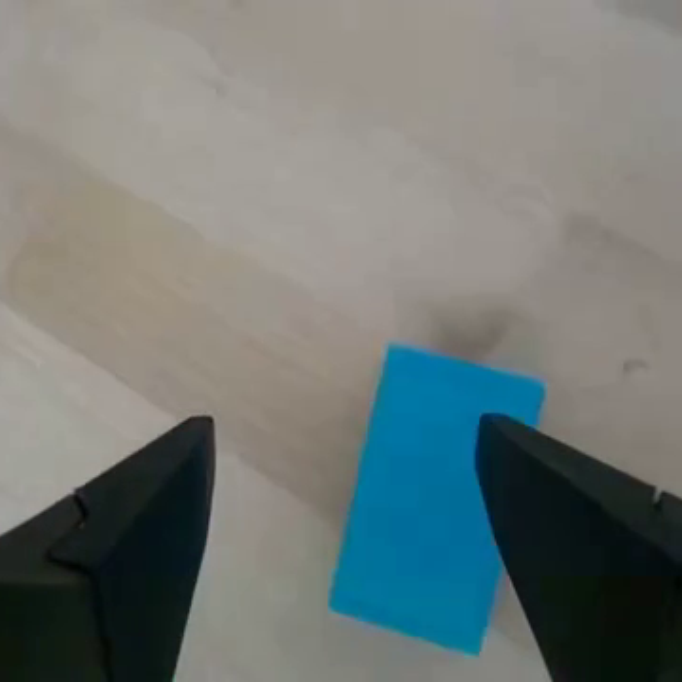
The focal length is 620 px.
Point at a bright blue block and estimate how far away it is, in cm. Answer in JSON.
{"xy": [429, 495], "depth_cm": 13.0}
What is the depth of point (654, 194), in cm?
14.0
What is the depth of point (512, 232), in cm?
14.7
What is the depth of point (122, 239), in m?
0.172
